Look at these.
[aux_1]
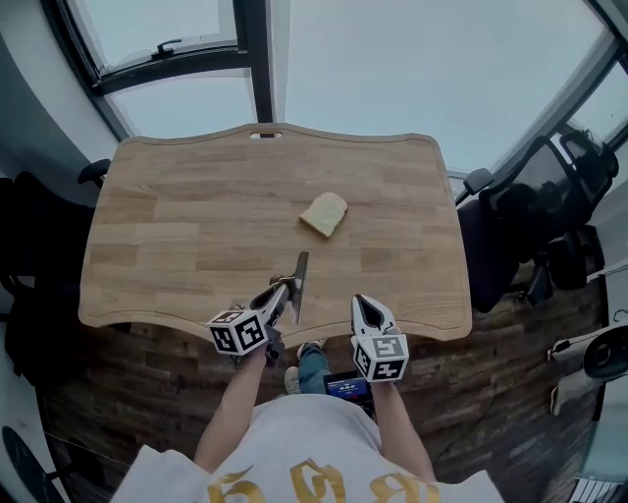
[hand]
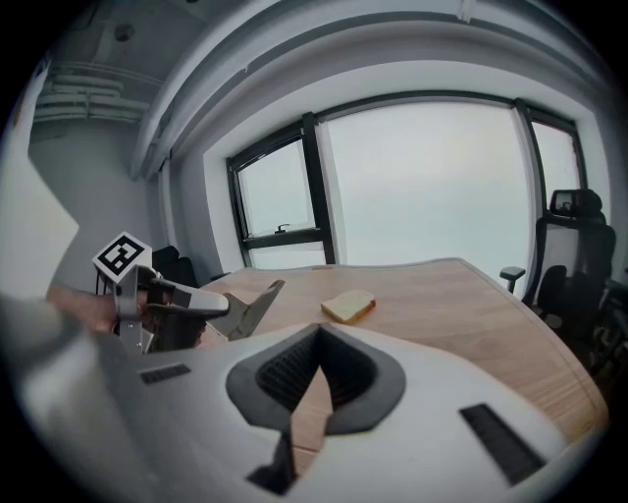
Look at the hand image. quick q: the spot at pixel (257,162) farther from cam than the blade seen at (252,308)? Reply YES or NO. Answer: YES
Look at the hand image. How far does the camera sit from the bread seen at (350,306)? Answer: About 0.371 meters
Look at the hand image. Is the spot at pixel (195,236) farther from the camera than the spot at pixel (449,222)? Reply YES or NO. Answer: YES
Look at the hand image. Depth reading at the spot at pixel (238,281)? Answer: About 0.791 meters
